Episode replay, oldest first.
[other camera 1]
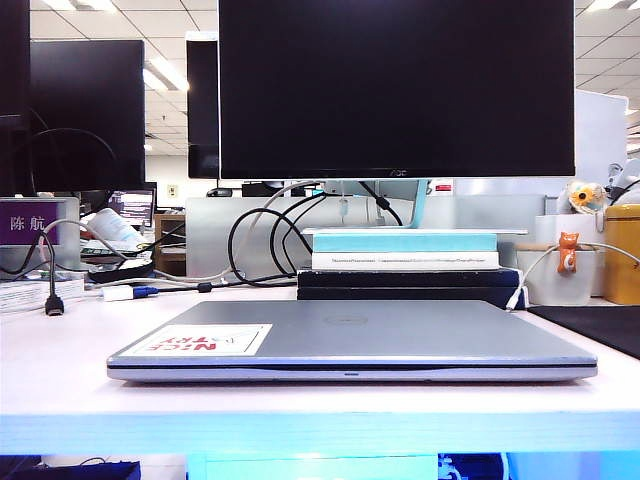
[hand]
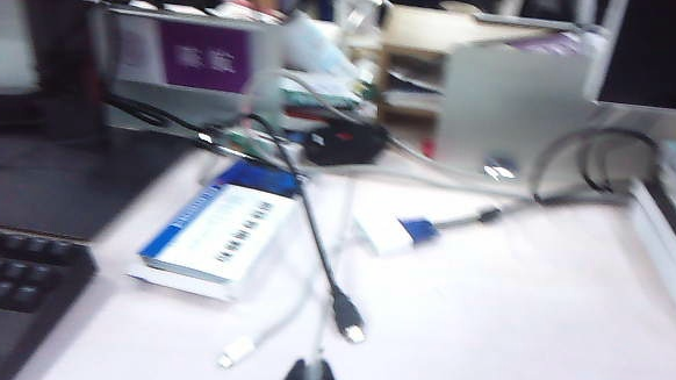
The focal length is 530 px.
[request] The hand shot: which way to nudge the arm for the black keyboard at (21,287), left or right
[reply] Confirmed: left.
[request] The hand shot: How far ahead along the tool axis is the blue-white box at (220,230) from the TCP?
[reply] 34.0 centimeters more.
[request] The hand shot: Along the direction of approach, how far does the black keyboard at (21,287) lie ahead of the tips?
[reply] 23.8 centimeters from the fingertips.
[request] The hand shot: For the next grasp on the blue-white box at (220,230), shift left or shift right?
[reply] I'd say left.
